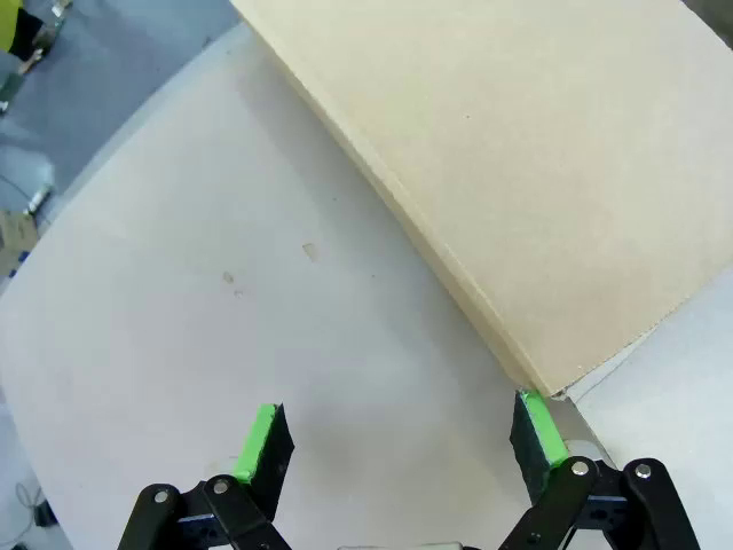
Prompt: What's the distance to pixel (118, 52) from the camera position? Give it in m. Roughly is fine.
Response: 1.46 m.

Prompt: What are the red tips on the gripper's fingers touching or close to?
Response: The tips are green, not red, and the right one is by the corner of the cardboard box.

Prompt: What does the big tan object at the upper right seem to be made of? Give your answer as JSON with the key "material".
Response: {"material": "cardboard"}

Prompt: Of pixel (105, 63) and pixel (488, 57), which is a longer way from the camera?
Response: Pixel (105, 63).

Prompt: How far is the box near (515, 160) from me, looking through this camera? Give it in m. Roughly is fine.
Response: 0.12 m.

Prompt: closest to cam between the bare tabletop near (230, 288) and pixel (597, 78)?
Response: Pixel (597, 78).

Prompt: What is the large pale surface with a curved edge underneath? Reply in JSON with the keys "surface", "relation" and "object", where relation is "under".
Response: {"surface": "white tabletop", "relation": "under", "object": "cardboard box"}

